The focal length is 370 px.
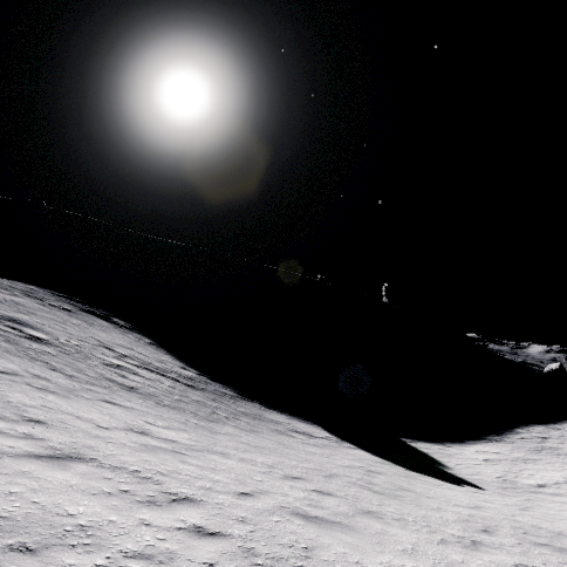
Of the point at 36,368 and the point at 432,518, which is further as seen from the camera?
the point at 36,368

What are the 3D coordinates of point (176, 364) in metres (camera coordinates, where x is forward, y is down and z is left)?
(24.42, 5.42, 6.77)

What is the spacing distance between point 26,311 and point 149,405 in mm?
14455

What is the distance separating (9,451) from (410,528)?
7.23 metres

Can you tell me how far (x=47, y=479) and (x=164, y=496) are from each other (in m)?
1.56

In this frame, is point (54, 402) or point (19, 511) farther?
point (54, 402)

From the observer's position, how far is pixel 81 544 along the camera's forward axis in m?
3.80

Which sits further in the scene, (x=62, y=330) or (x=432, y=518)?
(x=62, y=330)

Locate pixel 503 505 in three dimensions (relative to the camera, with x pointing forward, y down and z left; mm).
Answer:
(11023, 7328, -7218)

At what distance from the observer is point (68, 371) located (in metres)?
13.8

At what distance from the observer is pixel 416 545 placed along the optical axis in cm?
601

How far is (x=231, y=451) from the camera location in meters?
10.1

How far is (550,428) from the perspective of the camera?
29.5 m

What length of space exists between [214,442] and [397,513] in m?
5.50

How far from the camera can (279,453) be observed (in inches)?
452

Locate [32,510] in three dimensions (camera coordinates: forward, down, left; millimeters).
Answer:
(4257, 2579, 2803)

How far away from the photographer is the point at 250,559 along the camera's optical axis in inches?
167

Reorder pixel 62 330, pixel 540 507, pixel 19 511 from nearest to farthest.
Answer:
pixel 19 511
pixel 540 507
pixel 62 330

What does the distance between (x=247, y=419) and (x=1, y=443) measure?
37.3 feet

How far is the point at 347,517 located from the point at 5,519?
17.6ft

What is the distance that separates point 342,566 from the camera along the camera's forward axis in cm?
460

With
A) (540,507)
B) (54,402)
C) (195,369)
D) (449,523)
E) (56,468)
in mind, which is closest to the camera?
(56,468)

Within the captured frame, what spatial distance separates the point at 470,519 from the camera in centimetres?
859
